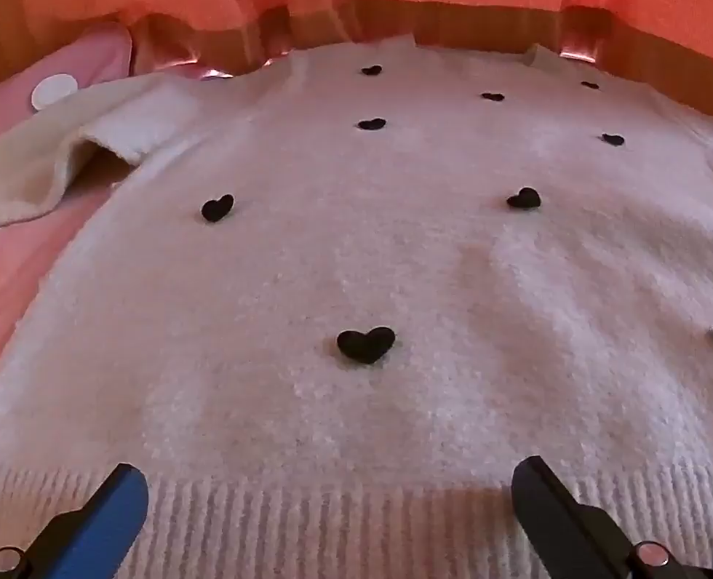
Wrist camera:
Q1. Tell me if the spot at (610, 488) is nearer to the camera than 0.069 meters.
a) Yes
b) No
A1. b) No

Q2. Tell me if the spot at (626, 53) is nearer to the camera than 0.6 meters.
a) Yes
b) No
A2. a) Yes

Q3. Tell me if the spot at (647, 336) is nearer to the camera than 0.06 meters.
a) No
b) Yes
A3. a) No

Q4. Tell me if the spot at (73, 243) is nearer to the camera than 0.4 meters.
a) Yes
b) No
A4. a) Yes

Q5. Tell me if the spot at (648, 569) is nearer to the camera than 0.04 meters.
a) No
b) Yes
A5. a) No

